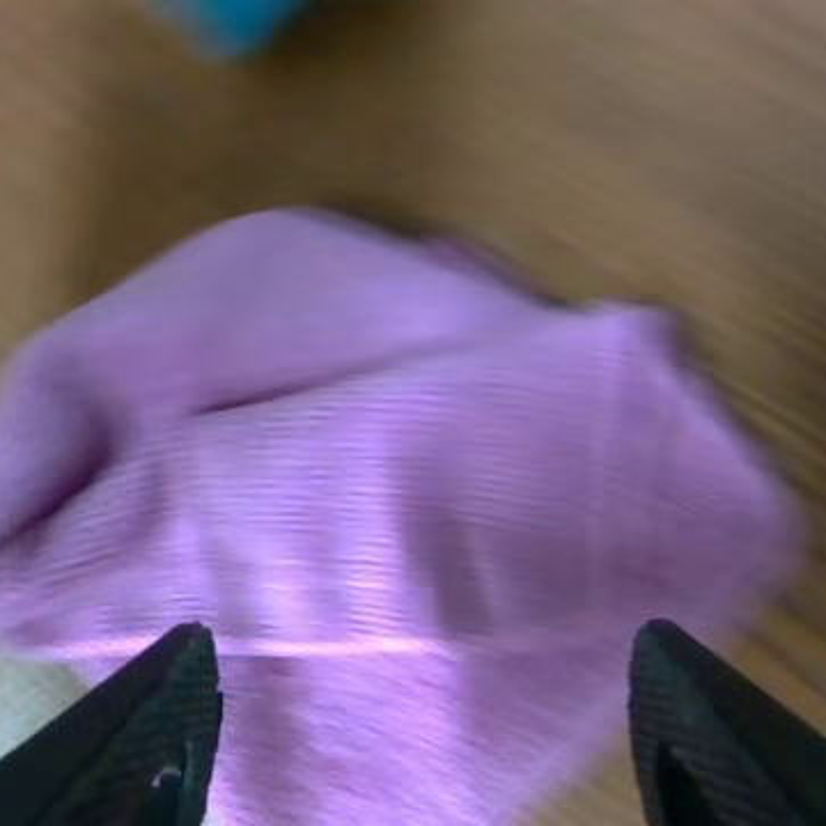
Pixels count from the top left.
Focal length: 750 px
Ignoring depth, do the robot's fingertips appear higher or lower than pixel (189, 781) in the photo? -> In the photo, the robot's fingertips appear higher than pixel (189, 781).
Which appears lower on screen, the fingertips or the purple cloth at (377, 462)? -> The fingertips are lower in the picture.
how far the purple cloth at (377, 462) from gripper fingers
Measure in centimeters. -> 7.1 cm, roughly.
